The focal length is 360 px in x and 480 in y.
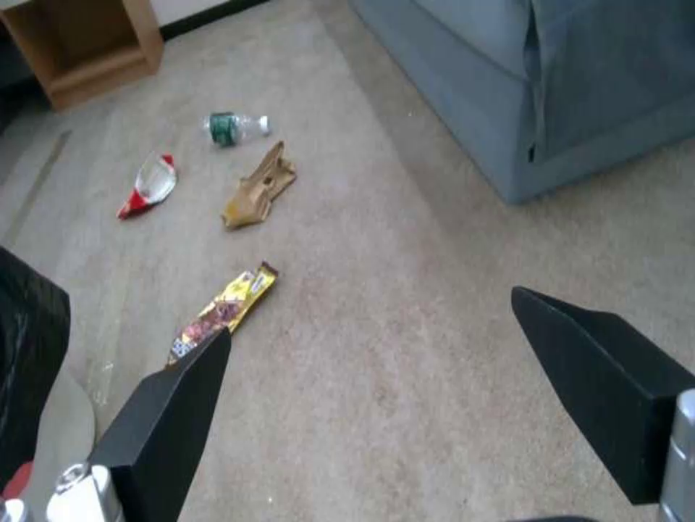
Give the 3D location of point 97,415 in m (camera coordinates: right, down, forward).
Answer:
(-0.377, 0.178, 0.532)

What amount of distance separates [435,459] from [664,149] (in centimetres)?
57.8

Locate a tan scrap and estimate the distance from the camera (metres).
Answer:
[259,186], 0.723 metres

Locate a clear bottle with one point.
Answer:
(235, 128)

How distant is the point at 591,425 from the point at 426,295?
17.66 inches

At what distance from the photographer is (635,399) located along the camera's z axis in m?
0.077

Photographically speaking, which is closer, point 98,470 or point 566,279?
point 98,470

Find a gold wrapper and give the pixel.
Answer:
(224,311)

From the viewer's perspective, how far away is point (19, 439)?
13.93 inches

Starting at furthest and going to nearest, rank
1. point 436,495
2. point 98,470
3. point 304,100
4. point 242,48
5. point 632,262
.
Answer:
1. point 242,48
2. point 304,100
3. point 632,262
4. point 436,495
5. point 98,470

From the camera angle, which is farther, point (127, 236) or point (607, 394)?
point (127, 236)

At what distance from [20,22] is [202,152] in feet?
3.030

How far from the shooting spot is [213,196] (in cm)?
80.7

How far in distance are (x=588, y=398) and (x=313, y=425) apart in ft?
1.324

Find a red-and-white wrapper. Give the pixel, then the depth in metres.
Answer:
[148,186], 0.822 metres

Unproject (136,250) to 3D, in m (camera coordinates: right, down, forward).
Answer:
(-0.447, -0.011, 0.750)

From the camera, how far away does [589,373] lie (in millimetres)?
92

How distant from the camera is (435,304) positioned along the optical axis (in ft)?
1.731

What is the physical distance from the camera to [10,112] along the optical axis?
56.89 inches

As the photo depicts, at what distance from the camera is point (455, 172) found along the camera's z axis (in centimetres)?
69.0

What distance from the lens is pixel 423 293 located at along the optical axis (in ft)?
1.782
